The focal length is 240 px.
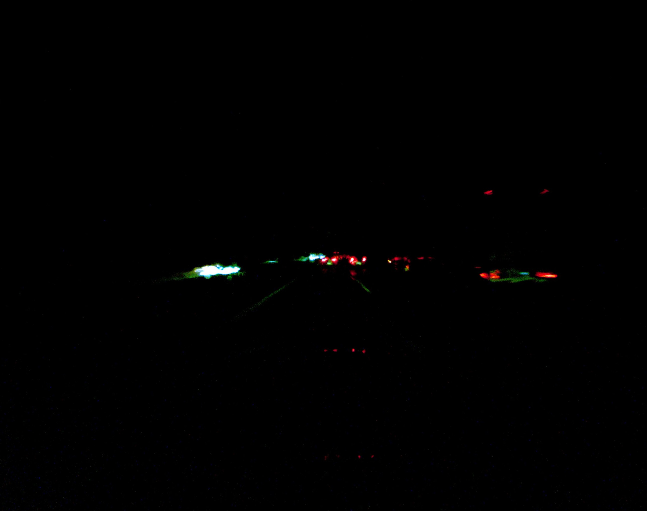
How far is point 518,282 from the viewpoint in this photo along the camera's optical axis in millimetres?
8670

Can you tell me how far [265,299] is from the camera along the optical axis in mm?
8692

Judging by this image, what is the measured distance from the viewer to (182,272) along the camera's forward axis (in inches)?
344

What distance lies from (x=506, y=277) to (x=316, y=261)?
22534 mm

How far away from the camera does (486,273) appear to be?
9.49 metres

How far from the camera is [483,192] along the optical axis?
9743mm

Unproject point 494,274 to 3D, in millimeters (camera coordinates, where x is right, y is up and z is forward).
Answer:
(6688, -791, 9713)

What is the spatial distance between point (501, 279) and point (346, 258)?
45.6 m

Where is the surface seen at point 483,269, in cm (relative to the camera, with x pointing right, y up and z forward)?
(616, -62, 957)

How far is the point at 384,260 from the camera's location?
5445 cm

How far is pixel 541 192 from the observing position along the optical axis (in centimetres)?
876

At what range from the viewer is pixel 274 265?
709 inches

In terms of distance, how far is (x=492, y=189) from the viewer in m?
9.25

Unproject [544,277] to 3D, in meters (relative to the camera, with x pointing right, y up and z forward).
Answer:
(7.80, -0.82, 8.73)
